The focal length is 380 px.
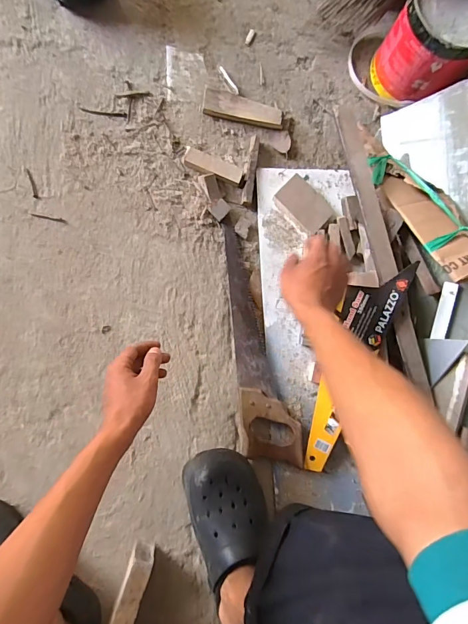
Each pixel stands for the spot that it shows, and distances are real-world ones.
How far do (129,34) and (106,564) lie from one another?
0.893 meters

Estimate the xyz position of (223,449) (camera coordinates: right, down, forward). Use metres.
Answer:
(-0.018, 0.220, 0.604)

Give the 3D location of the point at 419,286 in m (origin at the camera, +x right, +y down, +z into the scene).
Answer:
(0.314, -0.043, 0.635)

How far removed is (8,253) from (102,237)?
150 mm

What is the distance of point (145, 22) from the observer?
0.676m

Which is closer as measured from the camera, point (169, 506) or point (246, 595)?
point (246, 595)

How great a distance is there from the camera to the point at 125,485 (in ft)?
1.971

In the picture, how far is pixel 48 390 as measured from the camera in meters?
0.603

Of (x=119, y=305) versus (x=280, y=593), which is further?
(x=119, y=305)

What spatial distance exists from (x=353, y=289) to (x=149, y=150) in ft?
1.383

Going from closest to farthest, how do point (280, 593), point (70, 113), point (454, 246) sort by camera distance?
point (280, 593), point (454, 246), point (70, 113)

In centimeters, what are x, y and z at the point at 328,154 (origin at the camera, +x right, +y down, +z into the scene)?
(17.7, -29.6, 70.6)

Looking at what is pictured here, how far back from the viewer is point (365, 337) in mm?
593

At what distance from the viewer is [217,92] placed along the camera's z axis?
26.27 inches

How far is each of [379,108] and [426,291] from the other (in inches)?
14.73

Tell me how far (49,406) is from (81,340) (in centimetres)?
11.3

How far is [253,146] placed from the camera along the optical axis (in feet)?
2.194

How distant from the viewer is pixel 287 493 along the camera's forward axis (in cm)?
63.8

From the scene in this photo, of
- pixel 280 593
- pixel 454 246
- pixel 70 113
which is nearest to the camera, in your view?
pixel 280 593

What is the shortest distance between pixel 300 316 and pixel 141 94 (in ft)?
1.633

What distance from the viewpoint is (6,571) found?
0.960ft

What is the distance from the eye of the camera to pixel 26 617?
0.285 metres

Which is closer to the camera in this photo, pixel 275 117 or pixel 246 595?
pixel 246 595
